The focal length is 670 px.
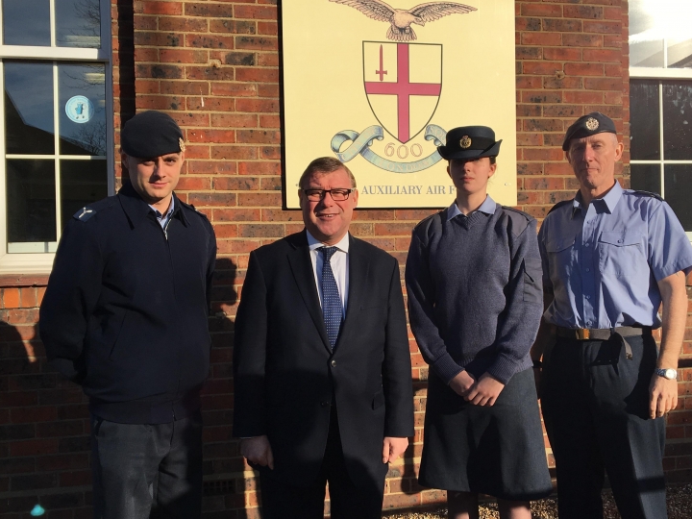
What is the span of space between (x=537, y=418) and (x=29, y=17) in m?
3.56

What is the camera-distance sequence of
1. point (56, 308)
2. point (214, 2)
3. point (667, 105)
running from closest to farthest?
point (56, 308)
point (214, 2)
point (667, 105)

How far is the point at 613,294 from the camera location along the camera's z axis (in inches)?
110

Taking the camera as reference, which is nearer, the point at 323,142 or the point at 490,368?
the point at 490,368

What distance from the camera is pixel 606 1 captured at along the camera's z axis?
168 inches

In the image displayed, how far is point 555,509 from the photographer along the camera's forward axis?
13.6 feet

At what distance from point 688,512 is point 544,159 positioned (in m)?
2.32

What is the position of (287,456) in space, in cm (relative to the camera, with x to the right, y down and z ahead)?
(-22, 74, 254)

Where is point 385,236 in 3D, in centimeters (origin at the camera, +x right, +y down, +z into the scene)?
(24, -14, 405)

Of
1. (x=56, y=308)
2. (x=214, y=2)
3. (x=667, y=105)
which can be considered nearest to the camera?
(x=56, y=308)

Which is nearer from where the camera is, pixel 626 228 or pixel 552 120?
pixel 626 228

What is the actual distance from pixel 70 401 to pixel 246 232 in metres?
1.36

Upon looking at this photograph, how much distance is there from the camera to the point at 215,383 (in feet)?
12.8

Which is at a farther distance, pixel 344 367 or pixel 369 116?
pixel 369 116

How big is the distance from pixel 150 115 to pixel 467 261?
4.54ft

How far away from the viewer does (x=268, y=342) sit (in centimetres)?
263

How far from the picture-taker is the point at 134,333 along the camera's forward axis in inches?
97.5

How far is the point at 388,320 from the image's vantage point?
2.72 meters

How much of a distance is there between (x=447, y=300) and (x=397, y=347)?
294mm

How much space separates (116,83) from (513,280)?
2566mm

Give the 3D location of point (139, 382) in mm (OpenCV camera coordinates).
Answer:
(-749, 446, 2467)

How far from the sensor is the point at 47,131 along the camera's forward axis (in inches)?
157

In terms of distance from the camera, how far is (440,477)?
281cm
